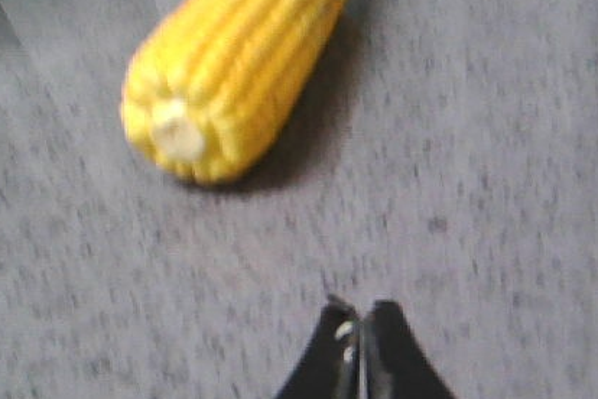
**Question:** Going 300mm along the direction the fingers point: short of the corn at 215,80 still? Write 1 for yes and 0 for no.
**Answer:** 0

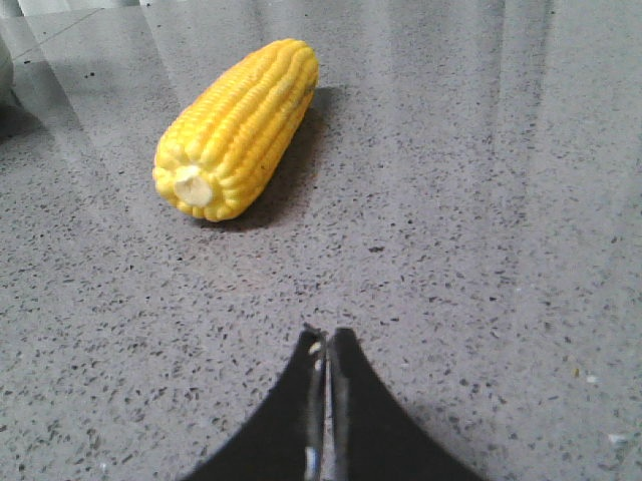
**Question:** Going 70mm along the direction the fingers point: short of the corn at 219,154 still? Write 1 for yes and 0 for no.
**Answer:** 1

